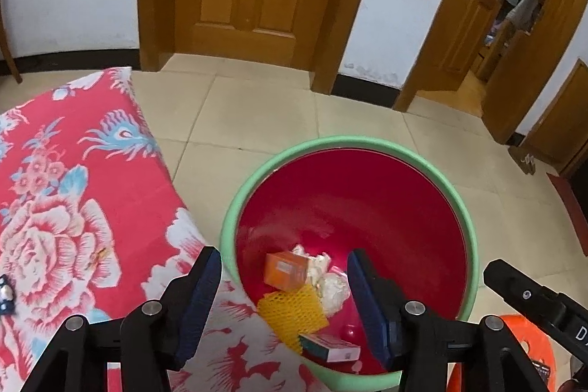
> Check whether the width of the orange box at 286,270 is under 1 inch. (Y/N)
N
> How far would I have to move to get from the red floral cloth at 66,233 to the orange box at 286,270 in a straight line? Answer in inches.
11.7 inches
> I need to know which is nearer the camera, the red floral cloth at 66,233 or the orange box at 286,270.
the red floral cloth
